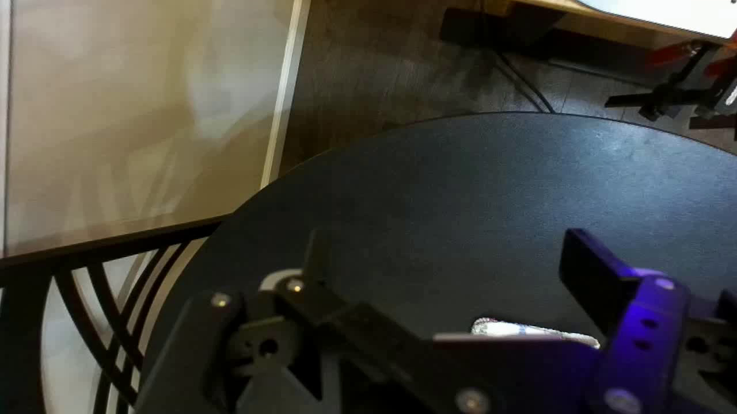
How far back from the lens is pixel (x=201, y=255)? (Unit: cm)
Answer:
58.0 centimetres
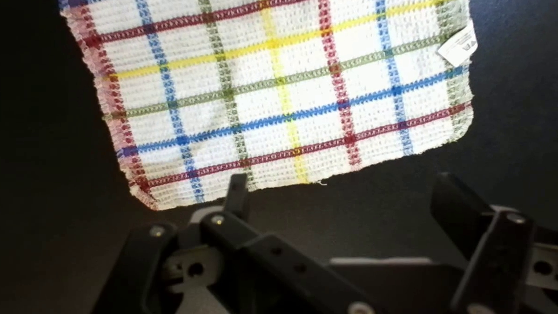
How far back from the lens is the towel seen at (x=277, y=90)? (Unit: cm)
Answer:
26.2 centimetres
